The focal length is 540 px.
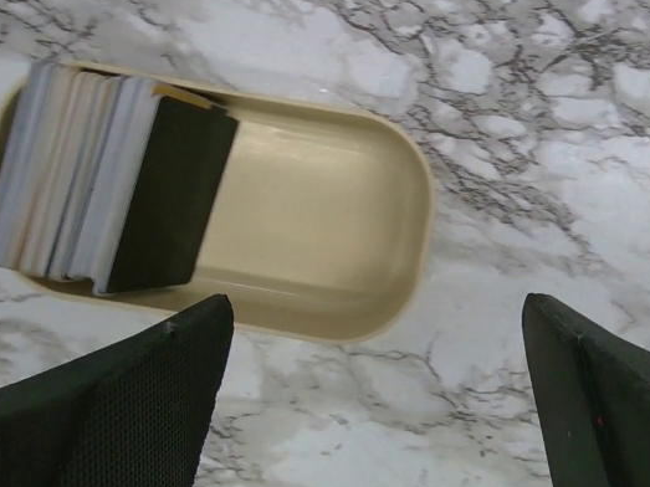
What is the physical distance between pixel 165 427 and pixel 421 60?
0.210 m

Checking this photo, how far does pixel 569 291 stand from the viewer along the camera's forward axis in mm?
264

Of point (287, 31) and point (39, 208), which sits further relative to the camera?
point (287, 31)

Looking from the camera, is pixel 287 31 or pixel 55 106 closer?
pixel 55 106

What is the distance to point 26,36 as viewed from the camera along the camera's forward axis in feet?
0.931

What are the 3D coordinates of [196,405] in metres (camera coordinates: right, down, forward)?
(-0.028, 0.037, 0.127)

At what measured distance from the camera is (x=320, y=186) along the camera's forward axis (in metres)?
0.272

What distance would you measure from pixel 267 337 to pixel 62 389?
0.666 feet

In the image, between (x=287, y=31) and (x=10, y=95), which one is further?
(x=287, y=31)

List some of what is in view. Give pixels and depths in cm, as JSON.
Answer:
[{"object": "tan oval tray", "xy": [308, 246], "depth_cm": 27.7}, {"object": "credit cards", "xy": [77, 172], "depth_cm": 22.9}]

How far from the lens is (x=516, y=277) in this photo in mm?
267

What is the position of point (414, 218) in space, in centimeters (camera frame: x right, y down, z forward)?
(4.3, -1.2, 25.5)

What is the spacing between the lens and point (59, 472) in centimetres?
7.9

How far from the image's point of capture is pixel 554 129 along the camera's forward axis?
0.255m

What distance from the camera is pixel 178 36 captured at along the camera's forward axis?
10.78 inches

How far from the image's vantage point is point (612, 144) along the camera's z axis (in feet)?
0.826

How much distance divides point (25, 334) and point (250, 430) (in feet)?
0.417

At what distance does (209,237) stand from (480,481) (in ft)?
0.635
